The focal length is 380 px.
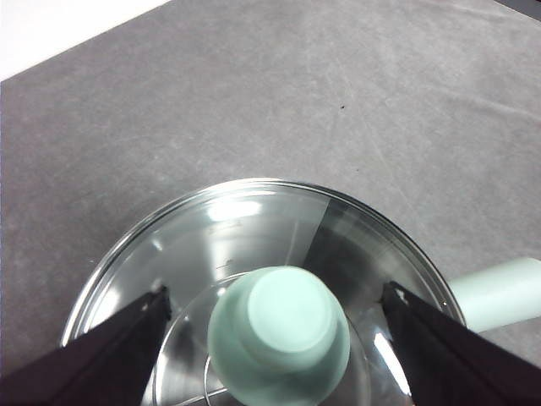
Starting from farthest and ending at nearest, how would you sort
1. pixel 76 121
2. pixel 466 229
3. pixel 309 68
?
pixel 309 68 → pixel 76 121 → pixel 466 229

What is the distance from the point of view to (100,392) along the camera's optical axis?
0.085 metres

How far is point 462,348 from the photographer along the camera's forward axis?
3.20 inches

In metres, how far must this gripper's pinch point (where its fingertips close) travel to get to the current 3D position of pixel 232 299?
0.016

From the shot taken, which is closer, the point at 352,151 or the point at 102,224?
the point at 102,224

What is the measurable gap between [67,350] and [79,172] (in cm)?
31.1

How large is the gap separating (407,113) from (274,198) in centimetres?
30.9

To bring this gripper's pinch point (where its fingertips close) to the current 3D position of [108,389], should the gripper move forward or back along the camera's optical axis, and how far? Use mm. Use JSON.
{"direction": "back", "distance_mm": 36}

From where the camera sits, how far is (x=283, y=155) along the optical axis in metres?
0.392

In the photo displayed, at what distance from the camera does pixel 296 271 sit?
122 mm

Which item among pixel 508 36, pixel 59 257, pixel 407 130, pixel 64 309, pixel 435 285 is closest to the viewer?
pixel 435 285

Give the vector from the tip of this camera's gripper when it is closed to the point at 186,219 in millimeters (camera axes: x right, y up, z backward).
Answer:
(-43, 22, -54)

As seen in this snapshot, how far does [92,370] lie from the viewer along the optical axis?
8.1 cm

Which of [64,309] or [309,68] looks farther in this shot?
[309,68]

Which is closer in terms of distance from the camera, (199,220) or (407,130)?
(199,220)

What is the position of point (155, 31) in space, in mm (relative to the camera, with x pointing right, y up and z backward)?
(-151, 214, -480)

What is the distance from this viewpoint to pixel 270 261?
19.6 centimetres

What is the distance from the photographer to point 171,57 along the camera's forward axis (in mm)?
456

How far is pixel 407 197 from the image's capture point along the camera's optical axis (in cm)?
37.6

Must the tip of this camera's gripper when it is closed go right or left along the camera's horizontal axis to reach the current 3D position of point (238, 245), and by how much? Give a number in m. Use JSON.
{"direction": "left", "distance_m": 0.020}

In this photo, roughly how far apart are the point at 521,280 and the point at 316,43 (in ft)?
1.287

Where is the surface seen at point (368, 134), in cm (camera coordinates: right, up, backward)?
(9.9, 7.6, -41.9)

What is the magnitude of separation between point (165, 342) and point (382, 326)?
99 mm

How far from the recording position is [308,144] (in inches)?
15.86

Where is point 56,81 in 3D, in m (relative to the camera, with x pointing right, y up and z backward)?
(-0.239, 0.132, -0.418)

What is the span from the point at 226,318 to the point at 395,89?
41.3 centimetres

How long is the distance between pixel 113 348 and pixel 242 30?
19.09 inches
